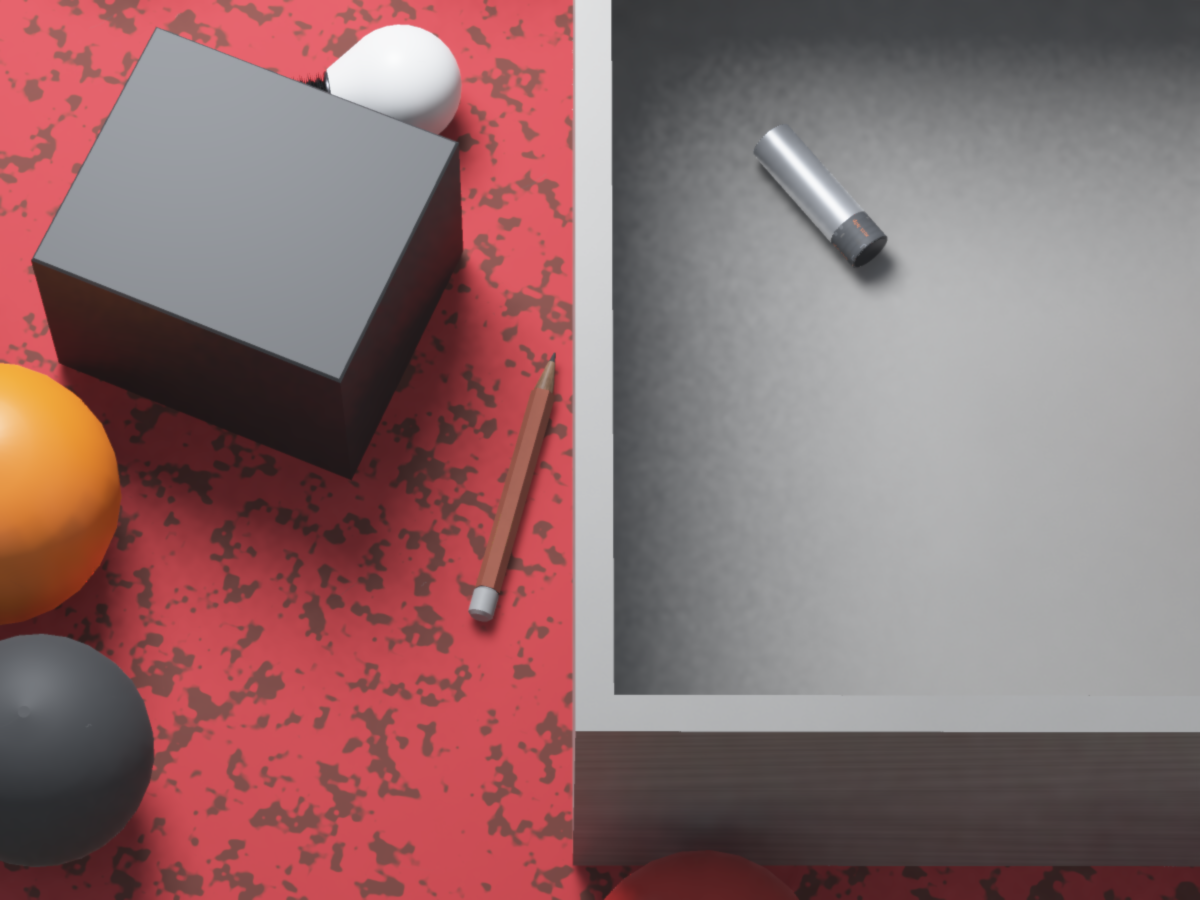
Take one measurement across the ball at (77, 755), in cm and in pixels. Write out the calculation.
Physical span ≈ 6.2 cm
Edges: (77, 641), (77, 859)
Span in the image = 859 − 641 = 218 px
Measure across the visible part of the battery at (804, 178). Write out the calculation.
Physical span ≈ 5.2 cm
Edges: (765, 134), (874, 256)
Span in the image = √((874 − 765)² + (256 − 134)²) = 164 px
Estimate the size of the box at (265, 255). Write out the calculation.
Physical span ≈ 12.1 cm
Edges: (74, 179), (428, 320)
Span in the image = √((428 − 74)² + (320 − 179)²) = 381 px
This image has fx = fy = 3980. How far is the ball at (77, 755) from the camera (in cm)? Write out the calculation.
Distance = focal length × physical span ÷ span in the image = 3980 × 6.2 ÷ 218 = 113.2 cm
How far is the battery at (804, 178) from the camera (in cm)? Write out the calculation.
Distance = focal length × physical span ÷ span in the image = 3980 × 5.2 ÷ 164 = 126.2 cm
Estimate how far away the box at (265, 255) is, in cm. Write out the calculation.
Distance = focal length × physical span ÷ span in the image = 3980 × 12.1 ÷ 381 = 126.4 cm
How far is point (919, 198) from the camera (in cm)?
125.3
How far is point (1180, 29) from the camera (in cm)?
127.8
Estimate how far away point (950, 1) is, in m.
1.281
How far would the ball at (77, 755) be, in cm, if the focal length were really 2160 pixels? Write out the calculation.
Distance = focal length × physical span ÷ span in the image = 2160 × 6.2 ÷ 218 = 61.4 cm
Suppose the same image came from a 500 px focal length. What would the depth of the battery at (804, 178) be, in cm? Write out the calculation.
Distance = focal length × physical span ÷ span in the image = 500 × 5.2 ÷ 164 = 15.9 cm
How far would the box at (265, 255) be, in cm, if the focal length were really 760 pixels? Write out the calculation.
Distance = focal length × physical span ÷ span in the image = 760 × 12.1 ÷ 381 = 24.1 cm
